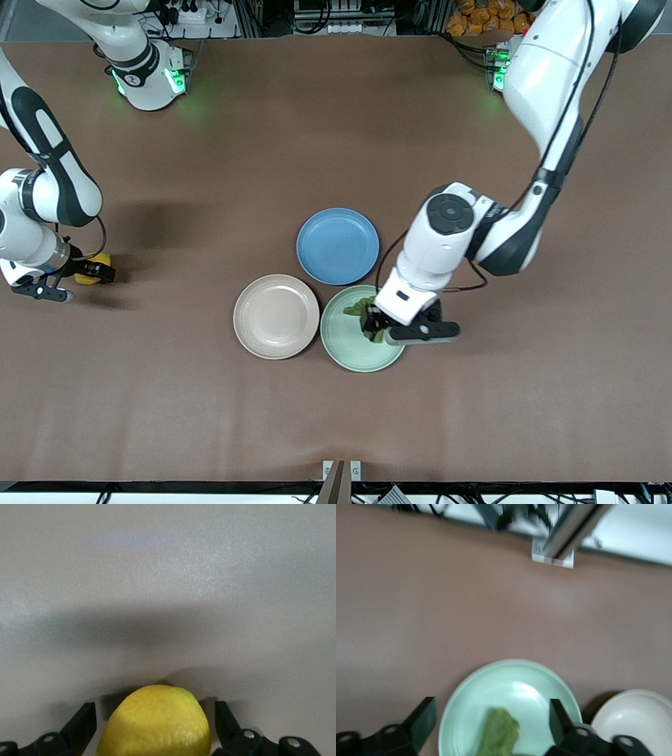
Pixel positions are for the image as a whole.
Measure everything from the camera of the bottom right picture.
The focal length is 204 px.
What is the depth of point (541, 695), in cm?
29.1
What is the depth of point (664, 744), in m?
0.306
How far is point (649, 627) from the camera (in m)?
0.357
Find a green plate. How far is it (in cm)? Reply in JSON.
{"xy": [514, 680], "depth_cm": 28.7}
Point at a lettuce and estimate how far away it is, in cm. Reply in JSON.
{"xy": [500, 737], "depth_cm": 26.2}
